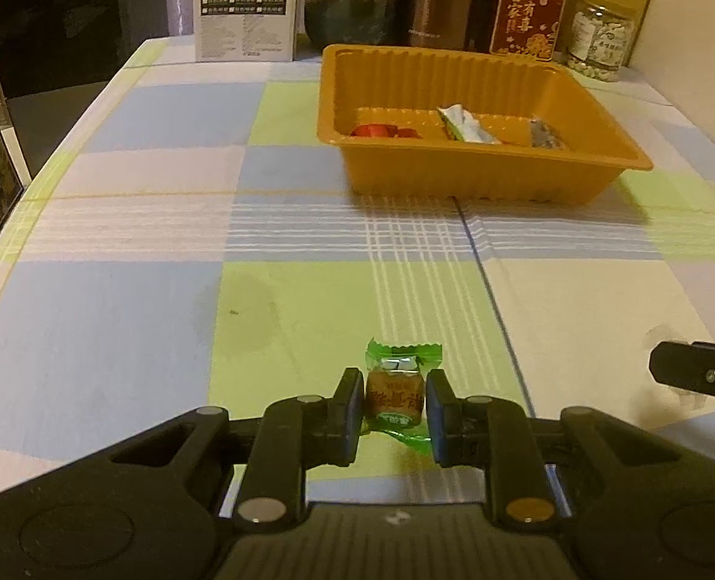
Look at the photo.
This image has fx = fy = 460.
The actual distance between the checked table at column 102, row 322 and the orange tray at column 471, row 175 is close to 28.1 centimetres.
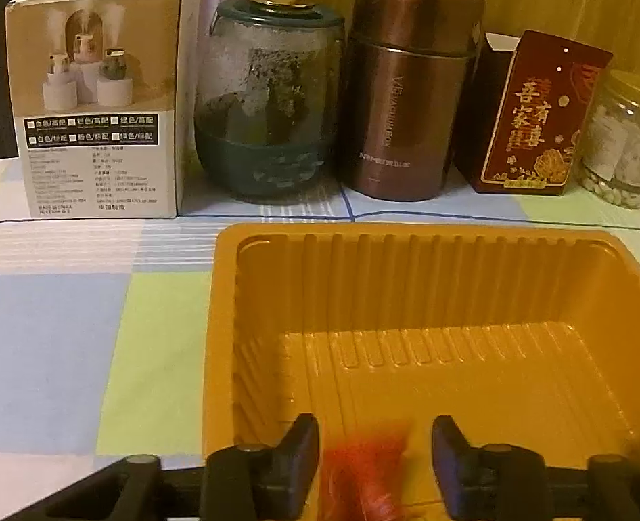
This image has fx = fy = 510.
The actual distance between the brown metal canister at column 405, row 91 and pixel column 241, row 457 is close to 36.2 centimetres.
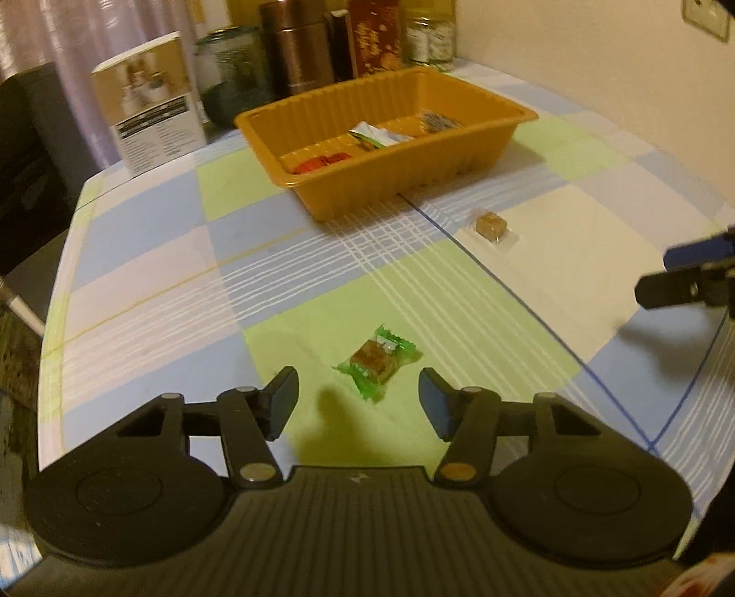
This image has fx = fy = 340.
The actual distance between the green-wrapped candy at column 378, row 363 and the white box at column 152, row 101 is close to 45.8 centimetres.
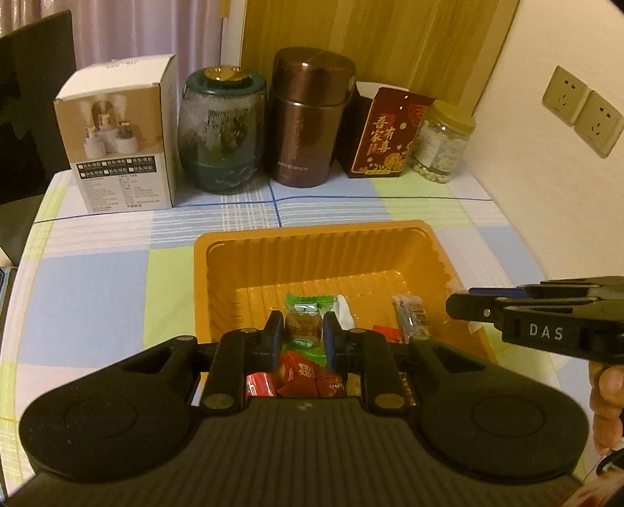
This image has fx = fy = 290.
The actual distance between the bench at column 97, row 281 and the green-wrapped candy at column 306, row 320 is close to 27.7 centimetres.
